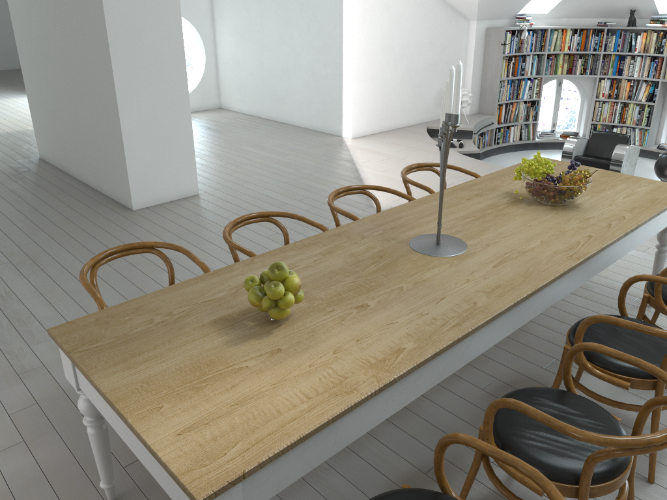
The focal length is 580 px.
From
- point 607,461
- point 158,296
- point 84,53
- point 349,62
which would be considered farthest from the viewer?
point 349,62

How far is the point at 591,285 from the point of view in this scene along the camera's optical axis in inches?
157

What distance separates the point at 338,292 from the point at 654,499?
1513 millimetres

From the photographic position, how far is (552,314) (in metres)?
3.63

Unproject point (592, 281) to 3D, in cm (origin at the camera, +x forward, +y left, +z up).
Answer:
(405, -182, -34)

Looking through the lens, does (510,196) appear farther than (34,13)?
No

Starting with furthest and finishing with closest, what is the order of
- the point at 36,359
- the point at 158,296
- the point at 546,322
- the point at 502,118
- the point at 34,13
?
the point at 502,118 → the point at 34,13 → the point at 546,322 → the point at 36,359 → the point at 158,296

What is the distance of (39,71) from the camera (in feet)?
20.9

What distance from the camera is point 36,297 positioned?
12.7 feet

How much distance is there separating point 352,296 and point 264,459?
34.3 inches

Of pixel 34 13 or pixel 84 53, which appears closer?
pixel 84 53

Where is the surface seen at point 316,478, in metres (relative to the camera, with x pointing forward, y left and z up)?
(2.41, 0.07, -1.03)

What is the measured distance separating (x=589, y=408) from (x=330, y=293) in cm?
103

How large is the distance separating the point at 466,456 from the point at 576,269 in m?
0.96

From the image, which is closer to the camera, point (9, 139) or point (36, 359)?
point (36, 359)

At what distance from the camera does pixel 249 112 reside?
31.9ft

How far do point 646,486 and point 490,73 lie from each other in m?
8.04

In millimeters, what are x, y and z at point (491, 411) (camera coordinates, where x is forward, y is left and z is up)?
(1875, -513, -582)

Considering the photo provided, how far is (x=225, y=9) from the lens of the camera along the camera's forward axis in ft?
31.1

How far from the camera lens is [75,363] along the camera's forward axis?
1832 mm

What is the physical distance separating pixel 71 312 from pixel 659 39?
936cm

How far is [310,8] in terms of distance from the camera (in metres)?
7.99

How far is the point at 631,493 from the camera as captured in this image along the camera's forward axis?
2042 millimetres
